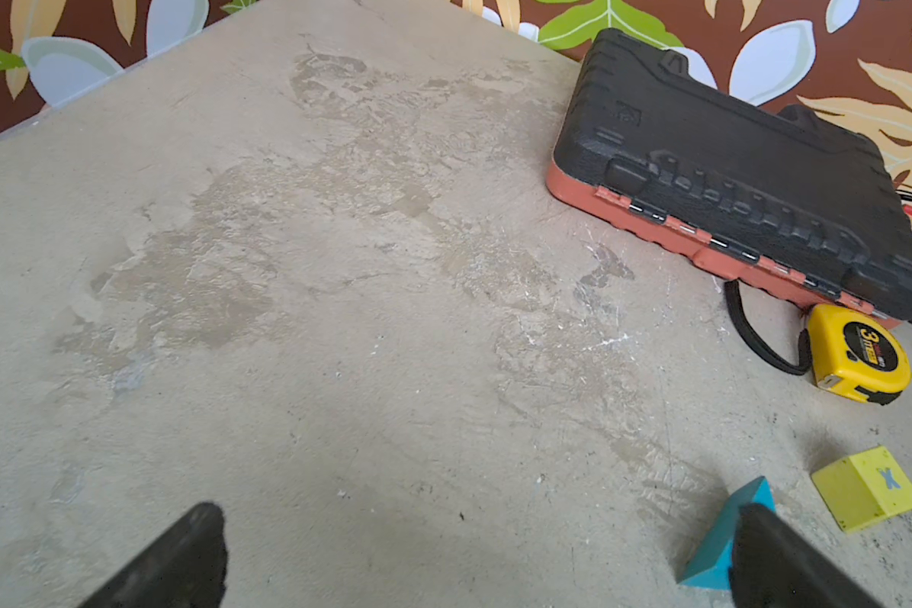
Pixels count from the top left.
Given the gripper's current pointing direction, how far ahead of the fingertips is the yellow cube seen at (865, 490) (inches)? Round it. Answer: The yellow cube seen at (865, 490) is 5 in ahead.
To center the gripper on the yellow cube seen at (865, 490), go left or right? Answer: Right for the yellow cube seen at (865, 490).
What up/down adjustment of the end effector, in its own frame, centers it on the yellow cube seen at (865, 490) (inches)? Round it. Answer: For the arm to point straight at the yellow cube seen at (865, 490), its up/down shift in the end effector's frame is 5 in down.
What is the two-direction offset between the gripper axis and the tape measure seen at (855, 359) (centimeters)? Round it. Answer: The alignment correction needed for the tape measure seen at (855, 359) in the end effector's frame is 24 cm to the right and 11 cm down.
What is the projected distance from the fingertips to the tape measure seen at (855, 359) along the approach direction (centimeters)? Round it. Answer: About 19 cm.
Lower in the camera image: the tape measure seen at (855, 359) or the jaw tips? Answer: In the camera image, the jaw tips appear lower than the tape measure seen at (855, 359).
